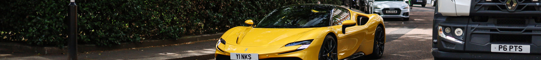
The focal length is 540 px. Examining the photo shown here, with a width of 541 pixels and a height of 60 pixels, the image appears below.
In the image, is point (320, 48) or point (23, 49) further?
point (23, 49)

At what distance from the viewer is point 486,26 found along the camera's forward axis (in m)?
5.46

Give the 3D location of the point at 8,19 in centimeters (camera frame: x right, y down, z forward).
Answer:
(-355, -14, 742)

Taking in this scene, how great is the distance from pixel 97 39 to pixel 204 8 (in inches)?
97.6

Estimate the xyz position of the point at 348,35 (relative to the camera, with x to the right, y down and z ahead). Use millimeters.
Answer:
(929, 60, 6420)

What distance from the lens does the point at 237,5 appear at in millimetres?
10496

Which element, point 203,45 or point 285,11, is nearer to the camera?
point 285,11

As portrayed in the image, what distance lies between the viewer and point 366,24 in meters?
7.06

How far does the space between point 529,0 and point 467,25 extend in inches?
24.7

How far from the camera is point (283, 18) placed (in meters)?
6.95

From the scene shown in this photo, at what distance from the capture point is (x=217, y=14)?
1024 centimetres

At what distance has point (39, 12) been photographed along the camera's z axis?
7067 mm

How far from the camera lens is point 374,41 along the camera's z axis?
7303 mm

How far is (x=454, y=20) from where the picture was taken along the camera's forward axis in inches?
225

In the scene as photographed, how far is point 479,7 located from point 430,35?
6.90 m

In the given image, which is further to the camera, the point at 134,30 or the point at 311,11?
the point at 134,30

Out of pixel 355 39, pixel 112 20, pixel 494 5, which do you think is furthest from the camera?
pixel 112 20

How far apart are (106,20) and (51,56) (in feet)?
3.22

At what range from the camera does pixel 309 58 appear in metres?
5.56

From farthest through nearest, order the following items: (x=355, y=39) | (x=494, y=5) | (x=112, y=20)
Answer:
(x=112, y=20) > (x=355, y=39) > (x=494, y=5)

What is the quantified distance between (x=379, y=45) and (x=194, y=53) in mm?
2638

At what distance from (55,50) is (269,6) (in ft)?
16.7

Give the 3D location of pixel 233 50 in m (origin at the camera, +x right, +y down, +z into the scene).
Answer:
(-0.38, 0.22, 5.71)
